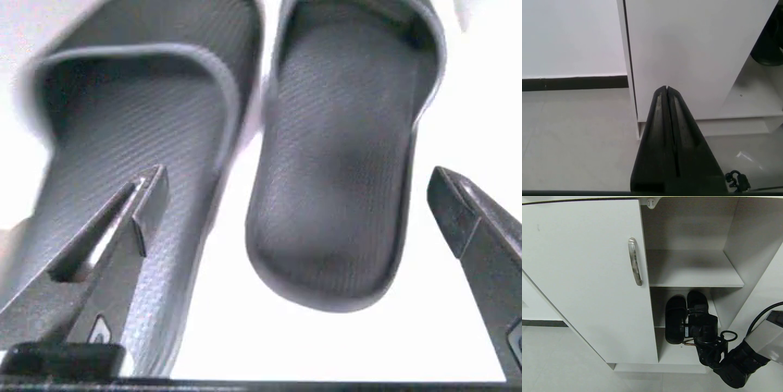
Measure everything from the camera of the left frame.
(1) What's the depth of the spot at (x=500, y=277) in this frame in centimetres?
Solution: About 8.2 cm.
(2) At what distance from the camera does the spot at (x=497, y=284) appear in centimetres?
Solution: About 8.4 cm.
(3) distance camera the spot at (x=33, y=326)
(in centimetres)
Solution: About 6.5 cm.
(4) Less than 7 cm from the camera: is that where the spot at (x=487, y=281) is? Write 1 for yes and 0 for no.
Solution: 0
